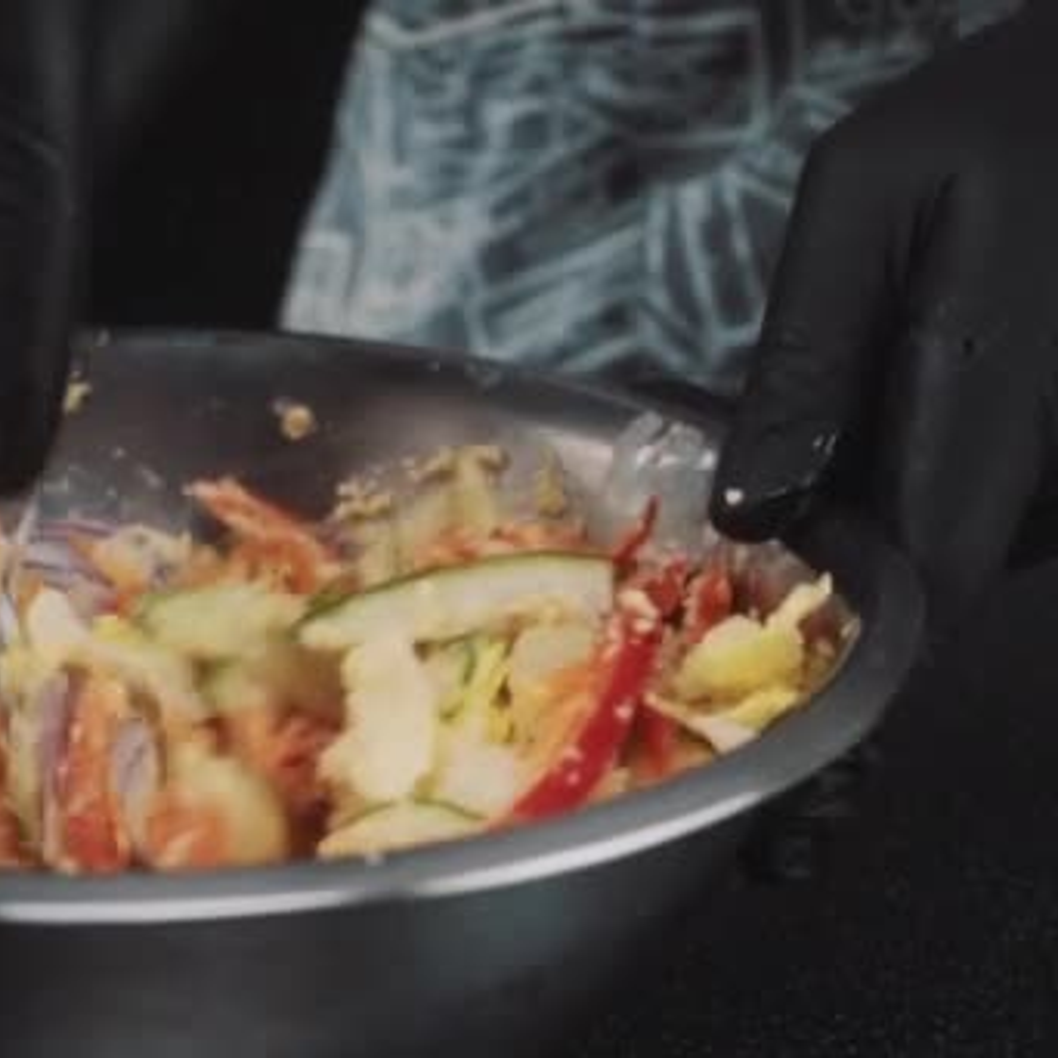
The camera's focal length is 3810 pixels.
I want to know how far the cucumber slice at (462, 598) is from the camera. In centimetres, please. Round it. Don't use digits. sixty-three centimetres
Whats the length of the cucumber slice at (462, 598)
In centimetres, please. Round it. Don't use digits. five centimetres
